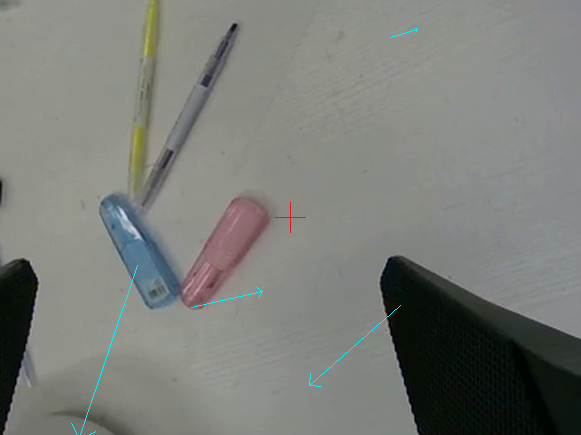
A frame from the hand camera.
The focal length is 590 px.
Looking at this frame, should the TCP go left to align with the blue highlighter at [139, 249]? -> yes
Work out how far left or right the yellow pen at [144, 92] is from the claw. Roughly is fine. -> left by 2 in
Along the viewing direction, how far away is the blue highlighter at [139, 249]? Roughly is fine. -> 16 in
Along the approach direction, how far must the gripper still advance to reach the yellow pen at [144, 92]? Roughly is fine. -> 9 in
